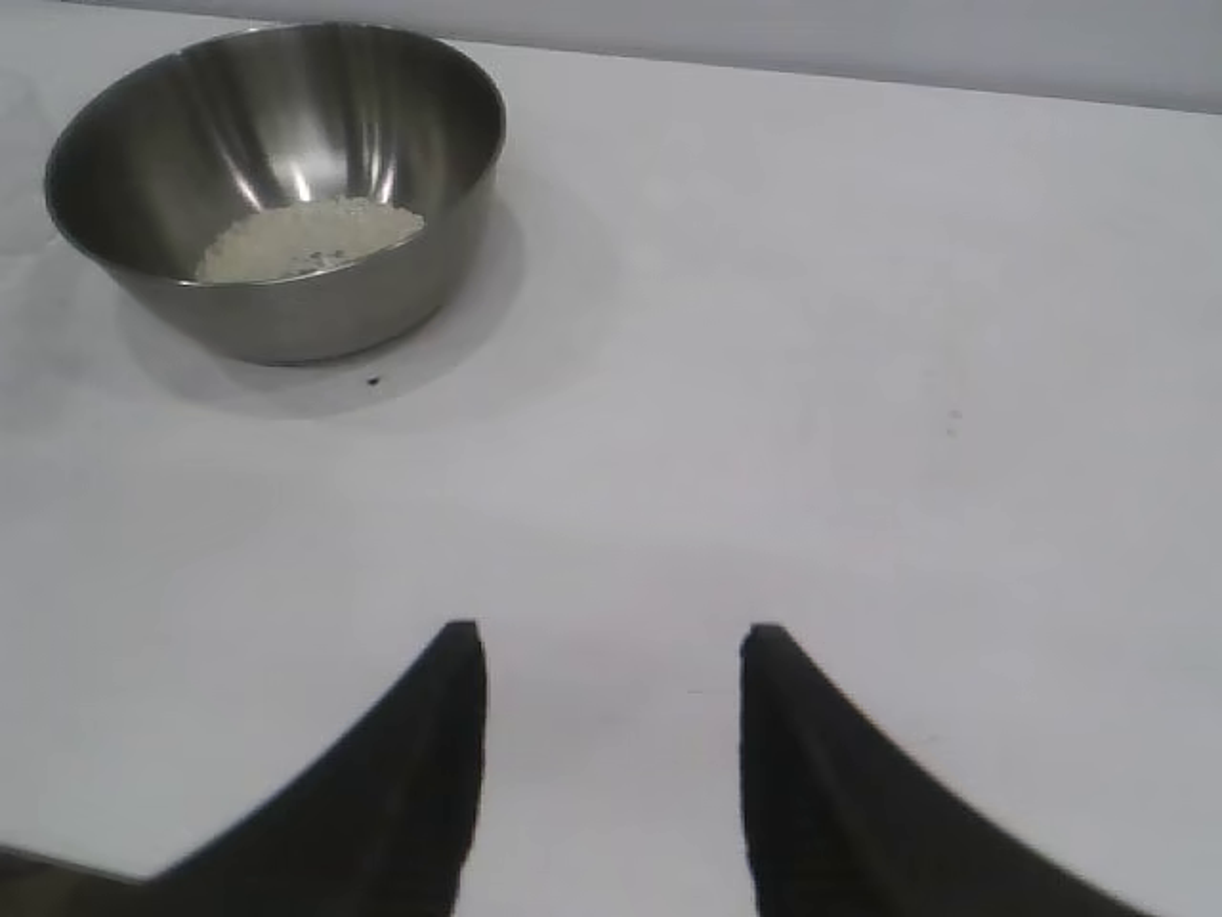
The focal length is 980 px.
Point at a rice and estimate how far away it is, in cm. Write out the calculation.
Location: (308, 237)
Opposite edges: (201, 260), (422, 216)
Size in pixels = √((422 - 201)² + (260 - 216)²) = 225 px
Real size ≈ 11.0 cm
Depth = focal length × real size / size in pixels = 980 × 11.0 / 225 = 47.9 cm
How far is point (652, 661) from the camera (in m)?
0.35
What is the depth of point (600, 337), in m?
0.46
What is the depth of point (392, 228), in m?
0.51
